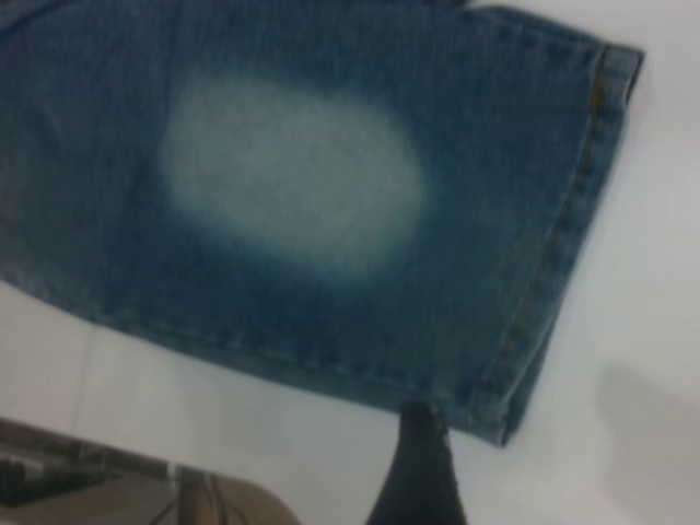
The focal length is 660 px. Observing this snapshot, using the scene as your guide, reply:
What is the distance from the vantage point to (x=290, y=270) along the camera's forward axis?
0.371 m

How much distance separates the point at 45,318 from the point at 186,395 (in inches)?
4.64

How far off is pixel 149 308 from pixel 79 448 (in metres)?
0.104

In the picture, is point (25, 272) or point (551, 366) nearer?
point (551, 366)

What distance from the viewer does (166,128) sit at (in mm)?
402

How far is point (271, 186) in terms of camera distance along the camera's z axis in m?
0.380

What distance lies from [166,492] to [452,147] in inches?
10.11

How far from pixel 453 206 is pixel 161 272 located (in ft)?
0.587

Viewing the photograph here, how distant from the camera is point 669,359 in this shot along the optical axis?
29.8 centimetres

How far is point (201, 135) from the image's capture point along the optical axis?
1.296ft

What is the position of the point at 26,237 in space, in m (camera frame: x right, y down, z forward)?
(-0.210, -0.020, 0.444)

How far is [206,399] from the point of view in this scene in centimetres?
38.7

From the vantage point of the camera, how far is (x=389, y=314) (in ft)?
1.139

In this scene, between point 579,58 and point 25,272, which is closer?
point 579,58

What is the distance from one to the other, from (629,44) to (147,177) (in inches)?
10.74

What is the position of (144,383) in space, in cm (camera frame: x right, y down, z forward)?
(-12.0, 6.9, 40.2)

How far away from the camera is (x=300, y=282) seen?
368 mm

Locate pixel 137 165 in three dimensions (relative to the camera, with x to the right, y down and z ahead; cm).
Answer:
(-12.6, -6.3, 40.8)

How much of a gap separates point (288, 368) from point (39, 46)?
0.271 m

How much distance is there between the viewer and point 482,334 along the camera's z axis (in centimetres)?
32.7
